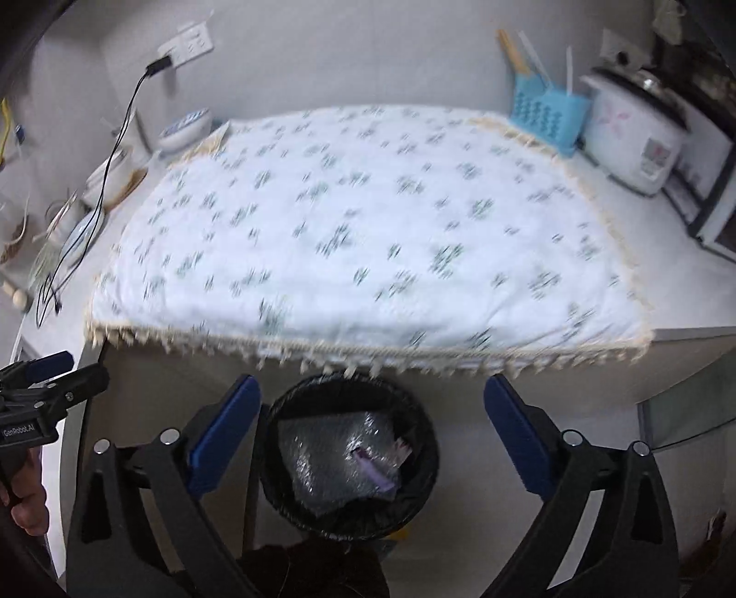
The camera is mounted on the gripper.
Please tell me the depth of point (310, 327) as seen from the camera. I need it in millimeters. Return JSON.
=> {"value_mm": 261}
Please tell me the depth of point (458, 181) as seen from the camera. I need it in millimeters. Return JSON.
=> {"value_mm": 357}
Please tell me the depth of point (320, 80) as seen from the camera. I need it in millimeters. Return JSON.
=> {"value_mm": 492}
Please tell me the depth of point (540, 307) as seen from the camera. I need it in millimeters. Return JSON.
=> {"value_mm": 245}
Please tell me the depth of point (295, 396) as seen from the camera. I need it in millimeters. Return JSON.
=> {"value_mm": 435}
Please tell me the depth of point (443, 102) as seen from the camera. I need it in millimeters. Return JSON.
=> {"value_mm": 518}
